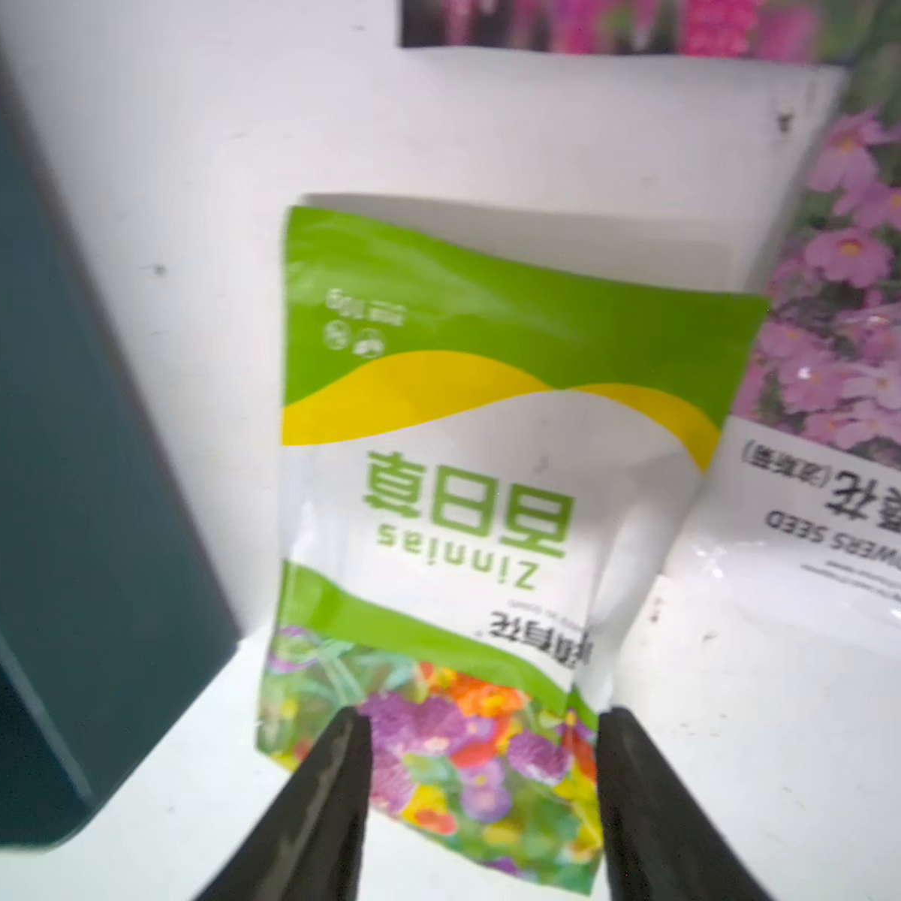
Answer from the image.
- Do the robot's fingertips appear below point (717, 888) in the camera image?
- No.
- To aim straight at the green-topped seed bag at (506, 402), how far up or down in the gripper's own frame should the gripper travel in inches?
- 1.6 inches up in the wrist view.
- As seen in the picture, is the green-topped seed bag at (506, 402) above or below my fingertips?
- In the picture, the green-topped seed bag at (506, 402) is above the fingertips.
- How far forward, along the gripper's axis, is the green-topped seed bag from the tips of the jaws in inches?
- Approximately 2.3 inches.
